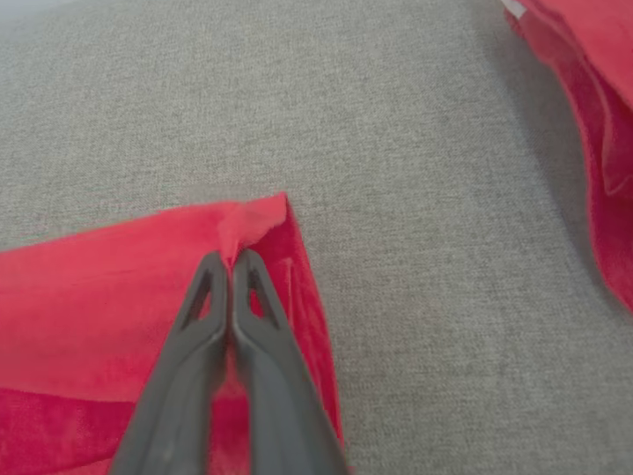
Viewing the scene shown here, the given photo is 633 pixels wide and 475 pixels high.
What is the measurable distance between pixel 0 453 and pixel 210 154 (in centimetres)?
13.7

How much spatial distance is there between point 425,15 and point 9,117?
0.715 ft

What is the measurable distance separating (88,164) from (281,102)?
0.092 m

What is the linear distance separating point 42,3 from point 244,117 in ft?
1.211

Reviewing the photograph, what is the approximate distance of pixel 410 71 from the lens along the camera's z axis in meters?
0.197

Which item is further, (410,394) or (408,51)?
(408,51)

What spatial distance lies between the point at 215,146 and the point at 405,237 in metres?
0.088

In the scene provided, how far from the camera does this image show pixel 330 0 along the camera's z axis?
230 millimetres

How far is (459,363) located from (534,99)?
111 mm

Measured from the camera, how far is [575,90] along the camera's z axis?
0.136 m

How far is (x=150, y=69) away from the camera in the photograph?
0.217m

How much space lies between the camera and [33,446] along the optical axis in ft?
0.428

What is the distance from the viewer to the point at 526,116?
0.181 m

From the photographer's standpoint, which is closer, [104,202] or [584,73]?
[584,73]

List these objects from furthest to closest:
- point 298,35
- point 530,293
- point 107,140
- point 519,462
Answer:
point 298,35
point 107,140
point 530,293
point 519,462

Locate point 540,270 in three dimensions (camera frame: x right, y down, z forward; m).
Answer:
(0.071, 0.011, 0.150)

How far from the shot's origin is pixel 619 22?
0.433 ft

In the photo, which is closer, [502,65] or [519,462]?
[519,462]

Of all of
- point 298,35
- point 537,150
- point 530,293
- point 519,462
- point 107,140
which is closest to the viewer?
point 519,462

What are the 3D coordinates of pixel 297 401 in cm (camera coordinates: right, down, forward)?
(-0.3, 2.5, 6.5)

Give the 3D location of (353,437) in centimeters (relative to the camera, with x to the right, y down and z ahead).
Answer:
(1.1, 5.9, 12.9)

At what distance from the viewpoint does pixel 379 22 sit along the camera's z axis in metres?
0.216

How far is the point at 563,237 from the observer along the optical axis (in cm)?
15.5
